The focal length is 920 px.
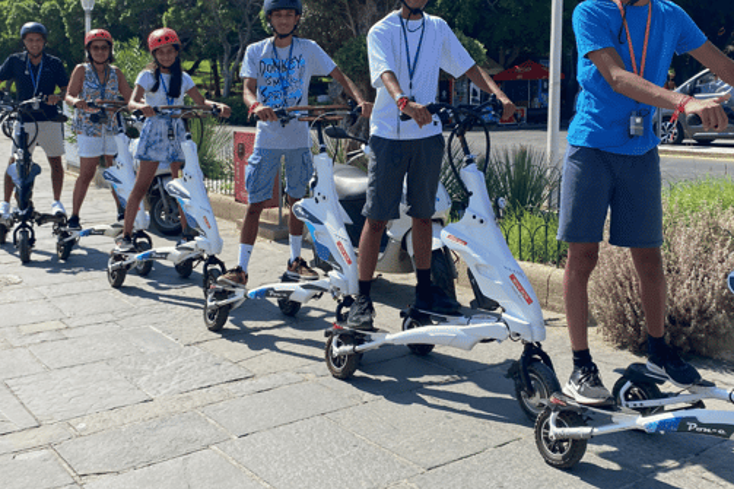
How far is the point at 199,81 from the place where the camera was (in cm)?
4778

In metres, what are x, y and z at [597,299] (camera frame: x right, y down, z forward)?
(1.27, 0.31, 5.08)

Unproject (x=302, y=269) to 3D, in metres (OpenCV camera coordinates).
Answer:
(-0.38, 0.15, 5.50)

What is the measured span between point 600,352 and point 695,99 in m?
2.35

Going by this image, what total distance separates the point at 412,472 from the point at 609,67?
1650 millimetres

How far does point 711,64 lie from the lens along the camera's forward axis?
11.6 ft

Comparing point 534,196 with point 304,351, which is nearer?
point 304,351

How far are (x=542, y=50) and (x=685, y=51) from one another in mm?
31032

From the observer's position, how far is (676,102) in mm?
2968

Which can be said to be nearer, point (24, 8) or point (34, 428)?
point (34, 428)

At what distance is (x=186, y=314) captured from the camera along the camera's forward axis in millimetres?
5917

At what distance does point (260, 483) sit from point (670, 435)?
1712mm

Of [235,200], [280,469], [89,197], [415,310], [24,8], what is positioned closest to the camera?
[280,469]

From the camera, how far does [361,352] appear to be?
4502mm

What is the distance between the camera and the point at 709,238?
5127 millimetres

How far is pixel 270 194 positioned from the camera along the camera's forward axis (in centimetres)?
553

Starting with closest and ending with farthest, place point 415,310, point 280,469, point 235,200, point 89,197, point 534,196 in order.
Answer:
point 280,469, point 415,310, point 534,196, point 235,200, point 89,197

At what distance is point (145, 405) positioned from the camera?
425 cm

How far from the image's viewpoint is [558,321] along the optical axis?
5536mm

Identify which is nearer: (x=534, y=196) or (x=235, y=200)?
(x=534, y=196)

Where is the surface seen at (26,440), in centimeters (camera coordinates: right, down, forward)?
(-139, 80, 383)

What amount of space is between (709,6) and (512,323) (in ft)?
113

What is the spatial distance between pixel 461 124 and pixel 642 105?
902mm
